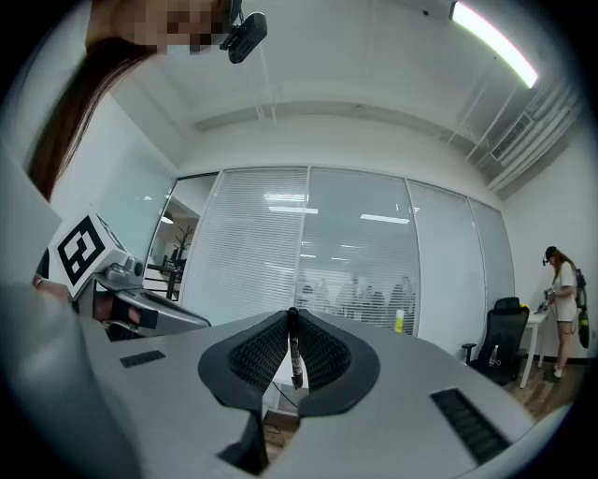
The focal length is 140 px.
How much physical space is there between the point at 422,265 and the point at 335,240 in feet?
2.72

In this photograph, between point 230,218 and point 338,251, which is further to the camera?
point 230,218

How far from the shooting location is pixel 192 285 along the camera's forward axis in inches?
45.09

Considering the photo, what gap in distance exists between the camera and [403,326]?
0.88 metres

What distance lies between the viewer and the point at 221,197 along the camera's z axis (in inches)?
56.69

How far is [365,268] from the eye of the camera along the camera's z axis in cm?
106.5

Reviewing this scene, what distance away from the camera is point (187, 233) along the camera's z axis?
2041mm

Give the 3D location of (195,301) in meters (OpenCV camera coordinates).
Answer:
(-0.967, 0.590, 1.093)

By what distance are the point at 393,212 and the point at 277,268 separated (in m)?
1.20

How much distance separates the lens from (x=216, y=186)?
148.2 cm

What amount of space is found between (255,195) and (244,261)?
689 mm

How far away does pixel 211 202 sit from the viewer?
4.709 ft

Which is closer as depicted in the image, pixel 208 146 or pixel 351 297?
pixel 351 297

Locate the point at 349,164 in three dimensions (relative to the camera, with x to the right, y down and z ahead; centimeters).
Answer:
(56.6, -82.7, 140.3)

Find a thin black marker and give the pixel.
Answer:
(293, 348)

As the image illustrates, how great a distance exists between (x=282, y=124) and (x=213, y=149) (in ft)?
3.59

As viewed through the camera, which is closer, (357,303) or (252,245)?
(357,303)

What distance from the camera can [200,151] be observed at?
176.7 centimetres
